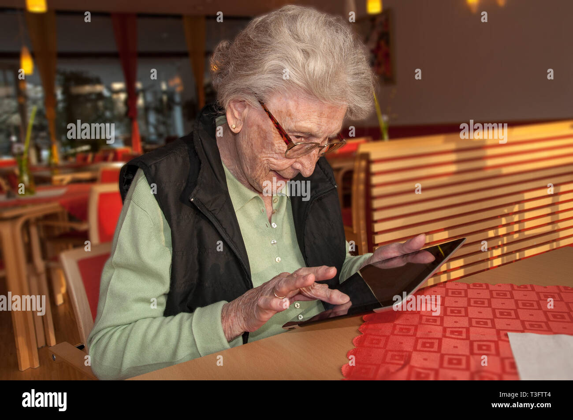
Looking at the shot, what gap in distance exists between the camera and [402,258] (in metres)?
1.11

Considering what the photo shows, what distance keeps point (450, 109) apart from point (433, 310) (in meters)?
5.83

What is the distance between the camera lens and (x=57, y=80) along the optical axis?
9.81 metres

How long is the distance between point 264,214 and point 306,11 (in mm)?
538

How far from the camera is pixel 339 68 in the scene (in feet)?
3.78

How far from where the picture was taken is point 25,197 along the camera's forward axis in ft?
11.0

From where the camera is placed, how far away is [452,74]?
6230 millimetres

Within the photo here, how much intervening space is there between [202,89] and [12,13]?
12.7 feet

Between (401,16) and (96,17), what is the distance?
6.04 metres

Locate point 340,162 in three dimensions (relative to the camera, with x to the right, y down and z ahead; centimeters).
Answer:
(48, -42, 431)

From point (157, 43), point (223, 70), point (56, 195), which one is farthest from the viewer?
point (157, 43)

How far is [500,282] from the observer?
3.80 ft

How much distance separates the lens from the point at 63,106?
9883mm

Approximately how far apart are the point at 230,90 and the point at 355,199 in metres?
1.44

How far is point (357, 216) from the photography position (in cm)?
256

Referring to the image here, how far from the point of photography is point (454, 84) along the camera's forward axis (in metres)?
6.20

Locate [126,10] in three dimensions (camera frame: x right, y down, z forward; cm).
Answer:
(-308, -384, 924)

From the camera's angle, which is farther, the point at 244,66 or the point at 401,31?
the point at 401,31

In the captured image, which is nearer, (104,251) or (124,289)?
(124,289)

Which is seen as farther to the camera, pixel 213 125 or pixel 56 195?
pixel 56 195

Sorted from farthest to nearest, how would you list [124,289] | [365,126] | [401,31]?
[365,126], [401,31], [124,289]

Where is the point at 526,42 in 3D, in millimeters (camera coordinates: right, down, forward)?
(2570, -1797, 5148)

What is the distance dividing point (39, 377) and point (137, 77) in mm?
9140
